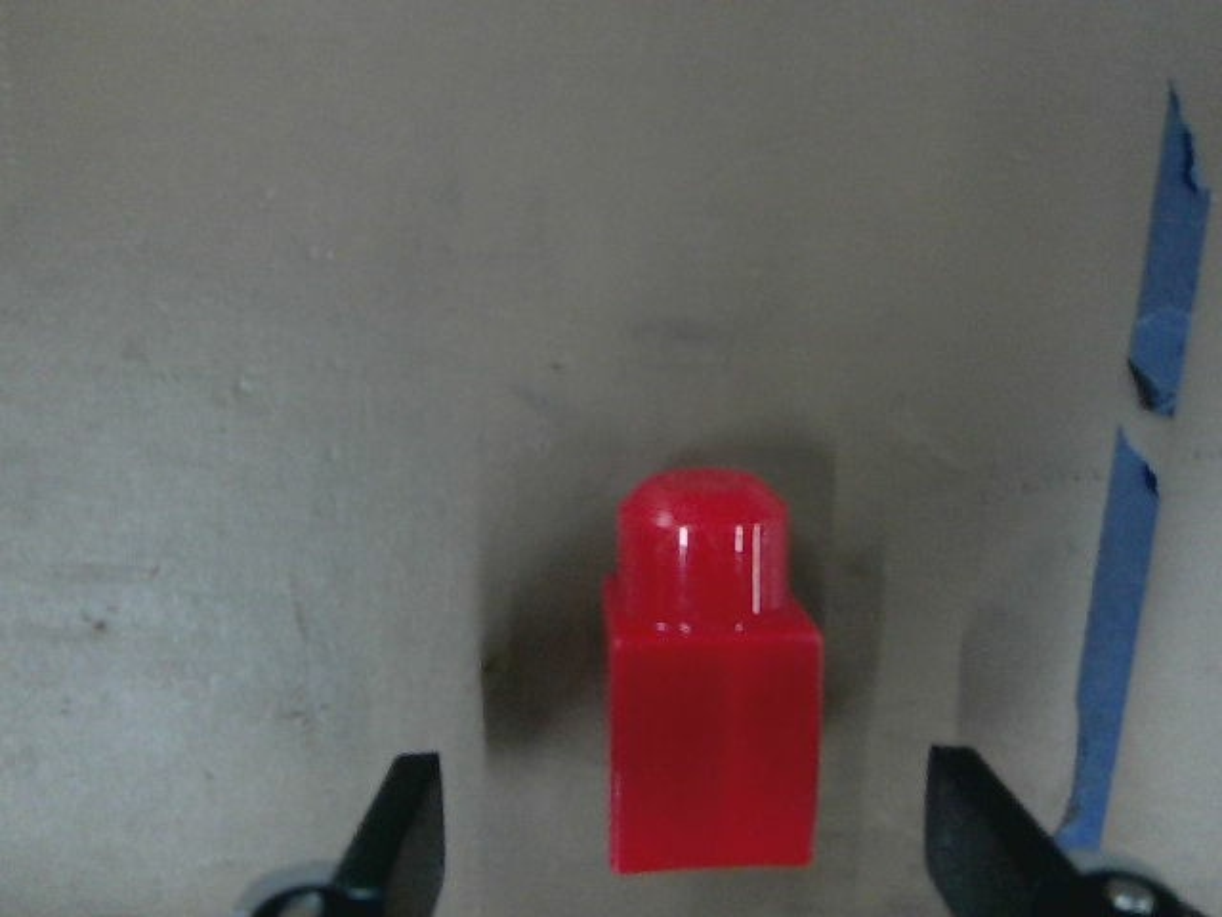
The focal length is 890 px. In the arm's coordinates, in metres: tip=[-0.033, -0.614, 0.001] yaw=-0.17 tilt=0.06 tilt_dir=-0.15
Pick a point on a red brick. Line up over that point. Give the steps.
Red brick: at (715, 700)
Spot straight below the gripper: (680, 778)
Offset right in the picture ≈ 0.002 m
Offset up in the picture ≈ 0.026 m
Picture right, in the arm's axes = (cos(yaw), sin(yaw)) = (cos(-0.17), sin(-0.17)) = (0.986, -0.169)
Picture up, in the arm's axes = (-sin(yaw), cos(yaw)) = (0.169, 0.986)
Move = offset right · picture right + offset up · picture up = 0.002 · (0.986, -0.169) + 0.026 · (0.169, 0.986) = (0.006, 0.025) m
New position = tip + move = (-0.033, -0.614) + (0.006, 0.025) = (-0.027, -0.589) m
Length of the move = √(0.006² + 0.025²) = 0.026 m
Already lined up (within 0.02 m)? 0.026 ≥ 0.02, so no
